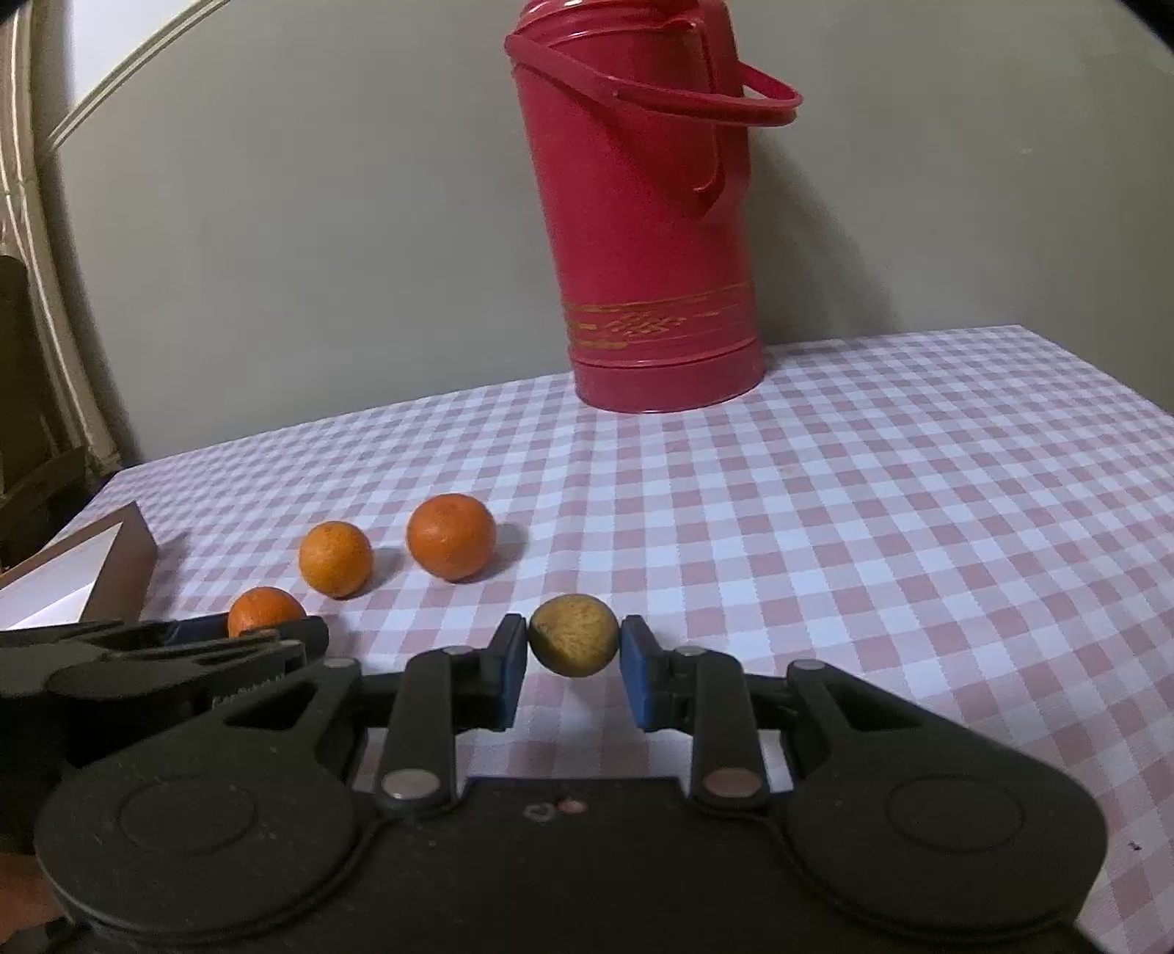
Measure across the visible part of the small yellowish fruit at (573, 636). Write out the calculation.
Physical size ≈ 2.3 cm
Edges: (573, 594), (573, 678)
Apparent size = 678 - 594 = 84 px
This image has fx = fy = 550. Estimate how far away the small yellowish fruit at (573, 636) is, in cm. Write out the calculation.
Depth = focal length · physical size / apparent size = 550 · 2.3 / 84 = 15.1 cm
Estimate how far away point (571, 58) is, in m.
0.235
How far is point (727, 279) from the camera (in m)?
0.341
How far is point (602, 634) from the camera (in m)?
0.138
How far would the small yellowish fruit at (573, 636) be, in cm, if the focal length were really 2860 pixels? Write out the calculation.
Depth = focal length · physical size / apparent size = 2860 · 2.3 / 84 = 78.3 cm
